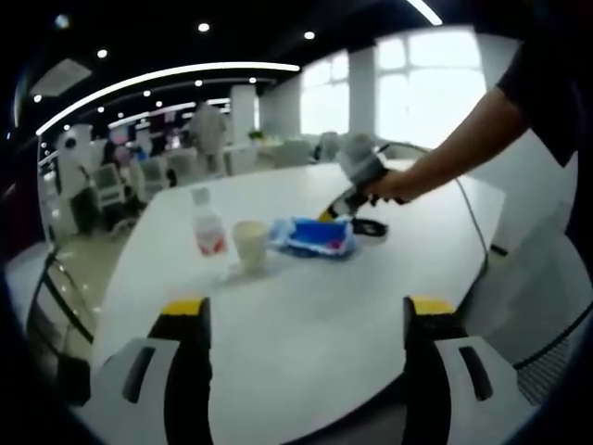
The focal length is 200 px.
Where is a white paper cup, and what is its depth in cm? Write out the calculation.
Position in the image: (250, 234)
Edge pixels: (236, 247), (265, 247)
Apparent span = 265 - 236 = 29 px
Actual span ≈ 5.2 cm
Depth = focal length · actual span / apparent span = 200 · 5.2 / 29 = 35.9 cm
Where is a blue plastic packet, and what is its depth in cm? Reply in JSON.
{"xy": [301, 236], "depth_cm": 44.5}
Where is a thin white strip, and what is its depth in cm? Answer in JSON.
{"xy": [219, 65], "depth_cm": 302.5}
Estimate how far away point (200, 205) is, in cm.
28.0
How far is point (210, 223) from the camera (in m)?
0.290
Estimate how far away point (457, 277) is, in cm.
30.7
